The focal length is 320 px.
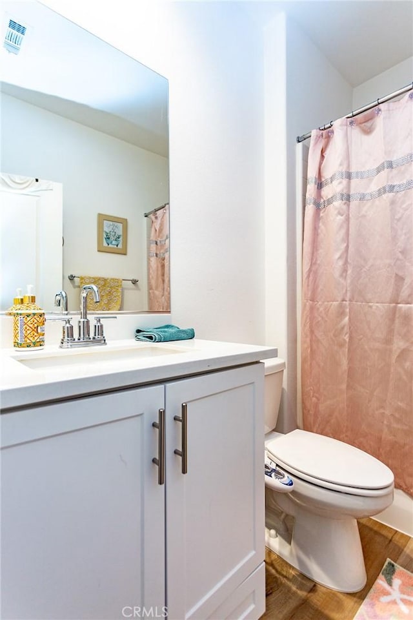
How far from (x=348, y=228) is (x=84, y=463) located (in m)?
1.51

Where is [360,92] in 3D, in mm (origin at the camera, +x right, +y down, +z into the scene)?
(1043, -1476, 2170)

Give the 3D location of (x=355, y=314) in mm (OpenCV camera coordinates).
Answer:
(724, 20, 1553)

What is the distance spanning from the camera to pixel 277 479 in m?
1.13

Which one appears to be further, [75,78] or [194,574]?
[75,78]

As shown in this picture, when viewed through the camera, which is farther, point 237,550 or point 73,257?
point 73,257

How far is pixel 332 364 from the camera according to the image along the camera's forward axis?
63.2 inches

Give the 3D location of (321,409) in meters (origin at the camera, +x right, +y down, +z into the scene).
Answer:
(0.58, 0.51, 1.63)

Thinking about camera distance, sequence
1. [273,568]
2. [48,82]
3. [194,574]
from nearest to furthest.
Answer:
[194,574], [48,82], [273,568]

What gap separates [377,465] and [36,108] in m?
1.67

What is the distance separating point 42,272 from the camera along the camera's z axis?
1019mm

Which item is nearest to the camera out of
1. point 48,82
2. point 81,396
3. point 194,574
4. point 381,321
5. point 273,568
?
point 81,396

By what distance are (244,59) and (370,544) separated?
2.34 m

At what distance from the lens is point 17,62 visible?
975 mm

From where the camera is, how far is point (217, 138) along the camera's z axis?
4.94ft

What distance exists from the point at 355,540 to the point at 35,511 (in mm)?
1157

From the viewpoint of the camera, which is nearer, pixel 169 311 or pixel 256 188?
pixel 169 311

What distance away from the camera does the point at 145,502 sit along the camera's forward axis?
67 cm

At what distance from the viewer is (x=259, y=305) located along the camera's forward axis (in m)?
1.73

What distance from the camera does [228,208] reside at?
1553 millimetres

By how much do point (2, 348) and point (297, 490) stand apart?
1065mm

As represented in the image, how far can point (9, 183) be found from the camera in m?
0.96

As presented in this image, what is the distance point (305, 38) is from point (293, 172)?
763 millimetres
